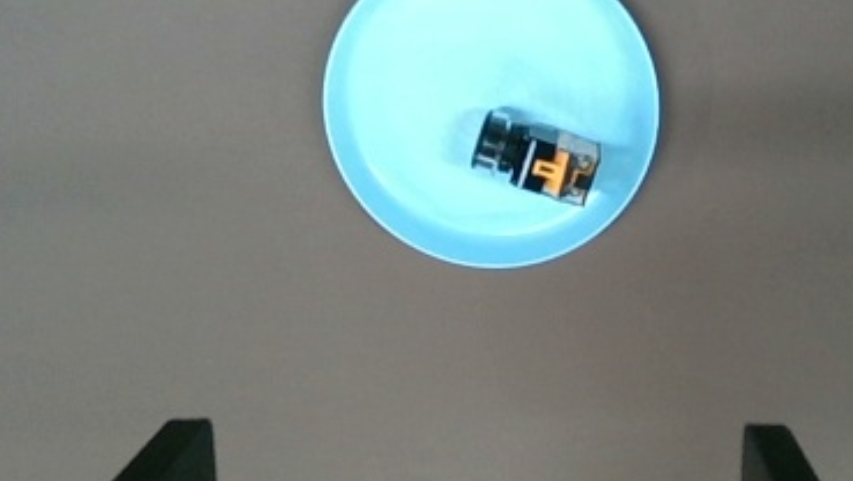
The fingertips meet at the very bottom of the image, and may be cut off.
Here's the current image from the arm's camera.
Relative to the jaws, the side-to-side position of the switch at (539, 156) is 0.5 inches right.
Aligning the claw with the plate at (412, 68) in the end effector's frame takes 2.3 inches left and 2.7 inches up.
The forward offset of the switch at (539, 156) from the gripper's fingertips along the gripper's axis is 12.4 inches.
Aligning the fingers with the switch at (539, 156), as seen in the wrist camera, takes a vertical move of 0.9 inches up.
